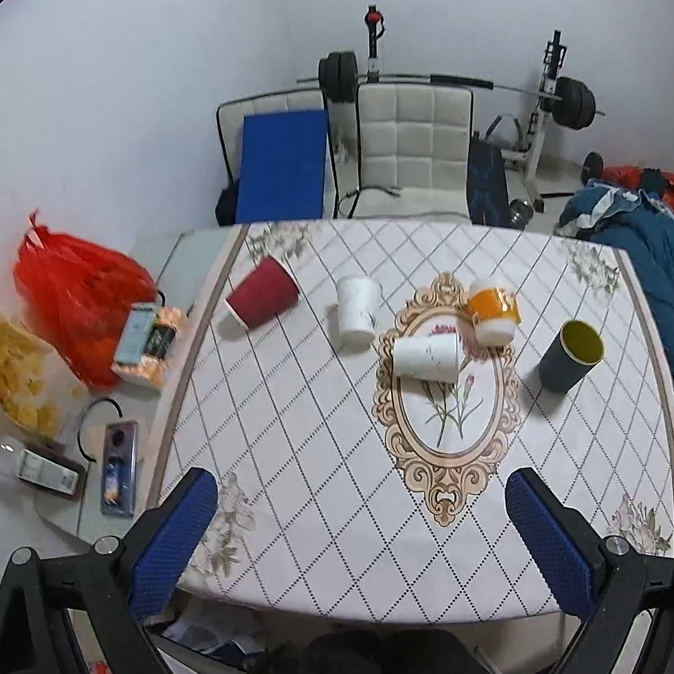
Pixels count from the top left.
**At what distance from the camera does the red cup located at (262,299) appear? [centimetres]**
54.3 cm.

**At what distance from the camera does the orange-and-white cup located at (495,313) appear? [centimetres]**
48.9 cm.

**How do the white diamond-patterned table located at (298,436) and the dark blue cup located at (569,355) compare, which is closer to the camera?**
The dark blue cup.

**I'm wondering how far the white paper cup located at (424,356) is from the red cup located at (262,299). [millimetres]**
269 mm.

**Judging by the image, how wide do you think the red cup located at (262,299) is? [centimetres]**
10.5 cm.

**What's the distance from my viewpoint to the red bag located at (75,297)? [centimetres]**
45.4 cm.

